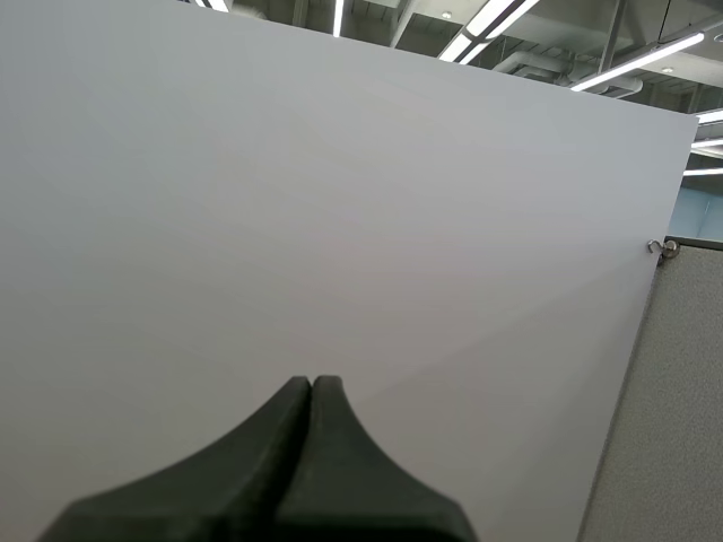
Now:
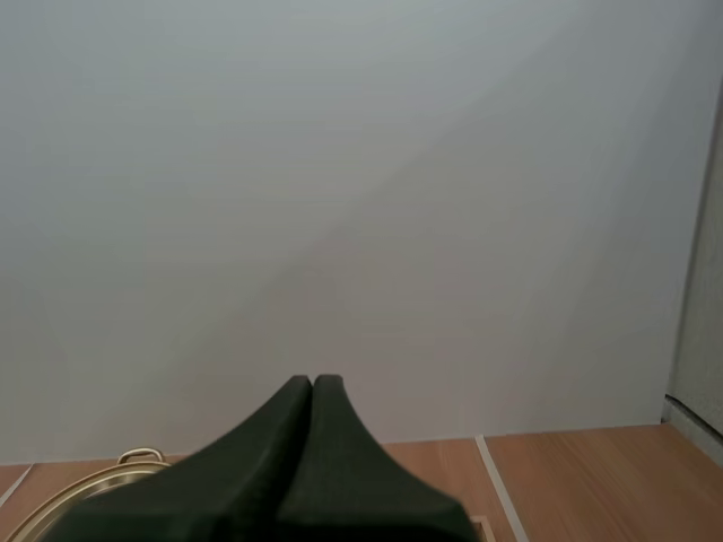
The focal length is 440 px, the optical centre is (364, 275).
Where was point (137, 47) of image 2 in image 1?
[124, 266]
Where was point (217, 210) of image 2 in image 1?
[162, 413]
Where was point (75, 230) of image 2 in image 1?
[12, 405]
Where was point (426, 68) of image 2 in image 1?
[380, 334]
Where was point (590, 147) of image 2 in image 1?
[509, 420]
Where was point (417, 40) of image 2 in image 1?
[377, 311]
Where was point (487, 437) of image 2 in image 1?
out of view
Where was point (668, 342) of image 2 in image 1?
out of view
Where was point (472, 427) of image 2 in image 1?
out of view
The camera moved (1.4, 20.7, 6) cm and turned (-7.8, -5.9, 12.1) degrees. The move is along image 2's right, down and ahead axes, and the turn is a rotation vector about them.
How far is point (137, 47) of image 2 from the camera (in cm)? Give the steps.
Match in image 1: (124, 266)
Lens distortion: small
With the camera's turn undone = (124, 266) rotated by (7.8, 5.9, -12.1) degrees = (176, 252)
Disparity in y = 252 - 47 = 205 px
Pixels from centre = 252 - 275 = -23 px
Depth = (focal length × move down - pixels from centre × move ahead) / disparity = (440 × 20.7 - (-23) × 6) / 205 = (9108 - (-138)) / 205 = 9246 / 205 = 45.1 cm
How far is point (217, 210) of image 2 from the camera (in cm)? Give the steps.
Match in image 1: (162, 413)
Lens distortion: small
With the camera's turn undone = (162, 413) rotated by (7.8, 5.9, -12.1) degrees = (245, 378)
Disparity in y = 378 - 210 = 168 px
Pixels from centre = 378 - 275 = 103 px
Depth = (focal length × move down - pixels from centre × move ahead) / disparity = (440 × 20.7 - 103 × 6) / 168 = (9108 - 618) / 168 = 8490 / 168 = 50.5 cm
